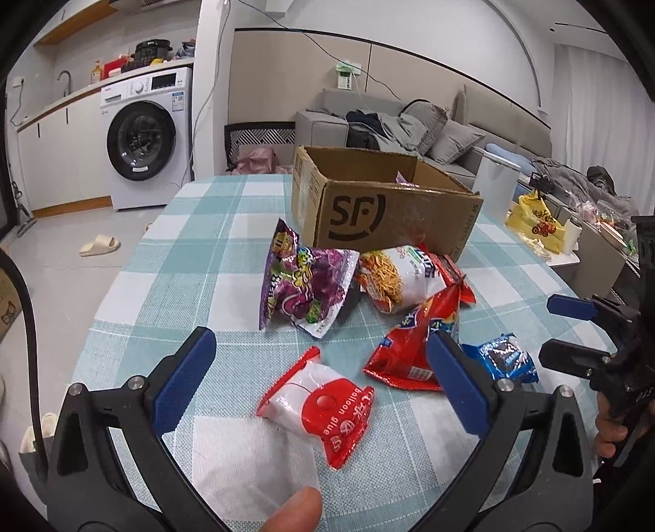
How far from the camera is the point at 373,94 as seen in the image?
166.5 cm

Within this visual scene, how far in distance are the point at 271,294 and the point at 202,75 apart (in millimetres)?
1408

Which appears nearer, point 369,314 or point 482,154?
point 369,314

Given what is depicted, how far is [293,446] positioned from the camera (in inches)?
4.86

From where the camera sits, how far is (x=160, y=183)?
123.8 centimetres

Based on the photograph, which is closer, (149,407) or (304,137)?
(149,407)

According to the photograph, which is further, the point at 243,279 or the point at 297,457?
the point at 243,279

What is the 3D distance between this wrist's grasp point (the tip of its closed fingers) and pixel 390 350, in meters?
0.074

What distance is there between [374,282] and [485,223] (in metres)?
0.415

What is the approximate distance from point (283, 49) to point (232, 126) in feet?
2.328

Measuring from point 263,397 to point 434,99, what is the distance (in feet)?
7.857

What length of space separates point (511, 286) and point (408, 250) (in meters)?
0.208

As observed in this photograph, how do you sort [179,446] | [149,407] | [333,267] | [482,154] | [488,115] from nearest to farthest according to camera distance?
[149,407] < [179,446] < [333,267] < [482,154] < [488,115]

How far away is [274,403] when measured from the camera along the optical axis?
0.428 ft

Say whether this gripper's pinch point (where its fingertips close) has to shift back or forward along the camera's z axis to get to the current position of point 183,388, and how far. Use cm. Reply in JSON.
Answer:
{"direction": "back", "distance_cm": 5.9}

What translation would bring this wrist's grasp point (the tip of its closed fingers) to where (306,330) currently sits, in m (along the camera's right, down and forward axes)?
(-0.011, 0.026, 0.070)

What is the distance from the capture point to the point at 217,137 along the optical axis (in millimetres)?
1343

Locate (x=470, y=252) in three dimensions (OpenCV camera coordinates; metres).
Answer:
(0.236, -0.005, 0.346)

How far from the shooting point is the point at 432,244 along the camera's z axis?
0.275 meters

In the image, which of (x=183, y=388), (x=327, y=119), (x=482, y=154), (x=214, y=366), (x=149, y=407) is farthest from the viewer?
(x=482, y=154)

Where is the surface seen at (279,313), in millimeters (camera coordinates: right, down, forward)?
(-36, 51, 218)

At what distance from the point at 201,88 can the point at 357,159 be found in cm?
123.8

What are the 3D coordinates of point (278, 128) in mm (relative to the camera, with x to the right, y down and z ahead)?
(-321, -966, 1717)

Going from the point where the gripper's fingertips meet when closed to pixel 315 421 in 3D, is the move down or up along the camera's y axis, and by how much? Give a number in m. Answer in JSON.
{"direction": "down", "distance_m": 0.058}

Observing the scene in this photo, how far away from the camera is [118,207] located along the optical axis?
1.235 meters

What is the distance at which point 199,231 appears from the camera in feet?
1.049

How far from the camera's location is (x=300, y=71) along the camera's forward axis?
4.905ft
